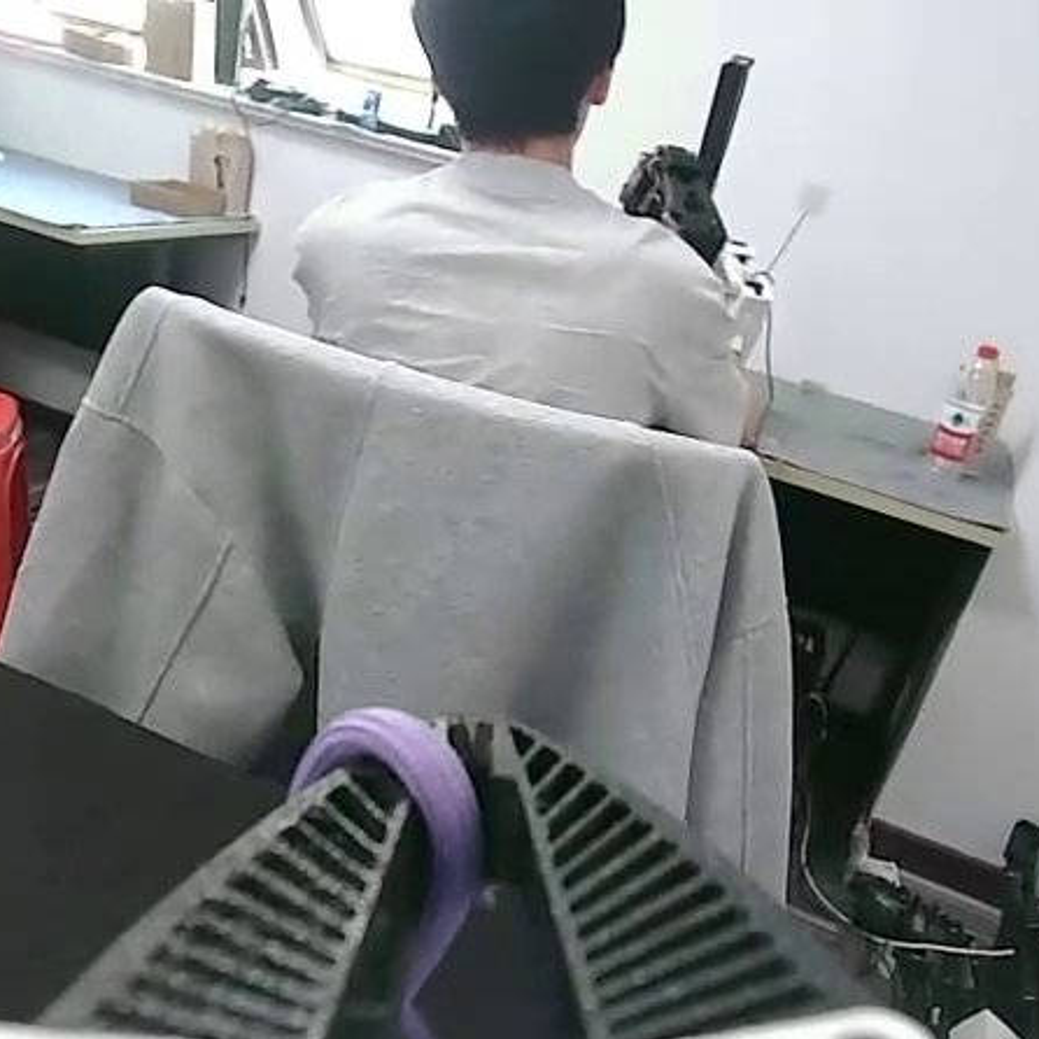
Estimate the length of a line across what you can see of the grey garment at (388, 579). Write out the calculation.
Actual span ≈ 56.5 cm
Opposite edges: (52, 486), (788, 691)
Apparent span = sqrt((788 - 52)^2 + (691 - 486)^2) = 764 px
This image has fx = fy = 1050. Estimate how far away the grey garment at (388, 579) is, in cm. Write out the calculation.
Distance from the camera = focal length * actual span / apparent span = 1050 * 56.5 / 764 = 77.7 cm
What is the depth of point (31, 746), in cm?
65.0
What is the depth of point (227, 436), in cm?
75.2
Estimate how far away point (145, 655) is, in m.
0.81
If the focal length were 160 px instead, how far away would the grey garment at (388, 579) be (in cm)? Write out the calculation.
Distance from the camera = focal length * actual span / apparent span = 160 * 56.5 / 764 = 11.8 cm
